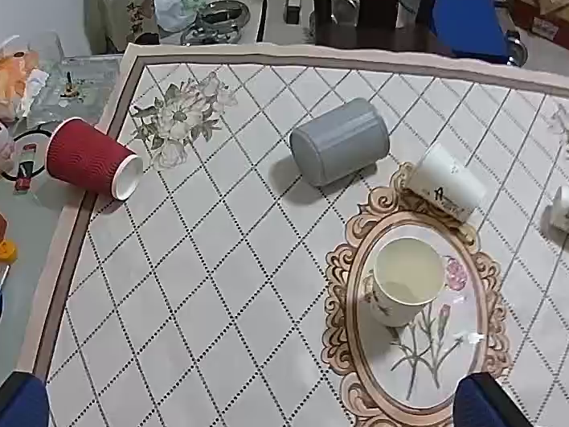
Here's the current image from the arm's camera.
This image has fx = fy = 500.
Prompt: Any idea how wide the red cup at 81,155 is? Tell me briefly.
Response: About 7.4 centimetres.

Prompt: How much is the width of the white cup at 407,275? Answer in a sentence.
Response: I'd put it at 8.7 centimetres.

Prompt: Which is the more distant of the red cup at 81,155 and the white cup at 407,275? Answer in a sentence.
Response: The red cup is more distant.

